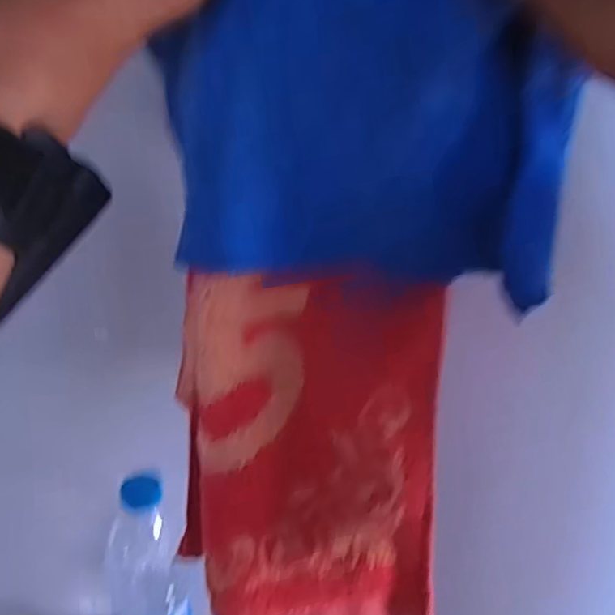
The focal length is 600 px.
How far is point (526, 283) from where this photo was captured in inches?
9.54

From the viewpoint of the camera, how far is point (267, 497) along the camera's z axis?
0.32 meters

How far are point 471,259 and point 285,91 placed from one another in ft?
0.35

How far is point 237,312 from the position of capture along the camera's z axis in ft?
0.92

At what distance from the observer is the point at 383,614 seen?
344 millimetres

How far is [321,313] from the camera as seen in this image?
308mm

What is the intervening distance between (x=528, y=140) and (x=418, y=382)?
0.406ft

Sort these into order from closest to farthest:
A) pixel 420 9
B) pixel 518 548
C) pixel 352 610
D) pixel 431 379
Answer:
pixel 420 9
pixel 431 379
pixel 352 610
pixel 518 548

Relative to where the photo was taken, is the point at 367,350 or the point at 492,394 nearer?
the point at 367,350

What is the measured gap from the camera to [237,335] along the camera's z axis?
28.3 centimetres

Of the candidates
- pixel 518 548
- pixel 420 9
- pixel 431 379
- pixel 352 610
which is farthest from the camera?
pixel 518 548

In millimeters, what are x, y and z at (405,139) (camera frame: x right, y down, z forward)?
(42, -71, 248)

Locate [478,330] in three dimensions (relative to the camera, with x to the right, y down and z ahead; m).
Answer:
(0.220, 0.029, 0.760)

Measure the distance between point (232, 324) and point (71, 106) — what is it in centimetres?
12.2

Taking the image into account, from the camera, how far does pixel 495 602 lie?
2.496 ft

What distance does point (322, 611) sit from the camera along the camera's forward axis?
0.34 metres

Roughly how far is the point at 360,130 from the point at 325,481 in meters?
0.18

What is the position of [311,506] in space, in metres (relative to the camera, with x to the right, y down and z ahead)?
(0.003, 0.103, 0.322)

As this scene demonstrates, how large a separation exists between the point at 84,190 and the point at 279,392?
12.8 centimetres

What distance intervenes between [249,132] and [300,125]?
0.82 inches

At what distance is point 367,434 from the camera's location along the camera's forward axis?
296 millimetres

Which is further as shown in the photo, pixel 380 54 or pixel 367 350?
pixel 367 350

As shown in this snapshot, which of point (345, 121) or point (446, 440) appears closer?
point (345, 121)
